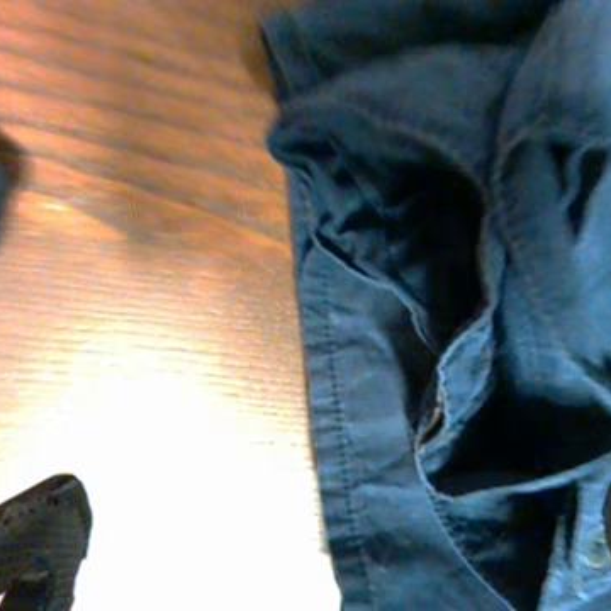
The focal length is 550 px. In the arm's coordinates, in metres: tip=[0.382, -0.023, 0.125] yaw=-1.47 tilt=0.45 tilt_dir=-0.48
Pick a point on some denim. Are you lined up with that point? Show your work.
Denim: pixel (566, 160)
Spot straight below the gripper: (262, 361)
Error right in the picture ≈ 0.127 m
Error up in the picture ≈ 0.085 m
Picture right, in the arm's axes = (cos(yaw), sin(yaw)) = (cos(-1.47), sin(-1.47)) = (0.101, -0.995)
Picture up, in the arm's axes = (-sin(yaw), cos(yaw)) = (0.995, 0.101)
Move = error right × picture right + error up × picture up = 0.127 × (0.101, -0.995) + 0.085 × (0.995, 0.101) = (0.097, -0.118) m
Goal = tip + move = (0.382, -0.023) + (0.097, -0.118) = (0.479, -0.141) m
Length of the move = √(0.097² + (-0.118)²) = 0.153 m
Lined up (within 0.02 m)? 0.153 ≥ 0.02, so no
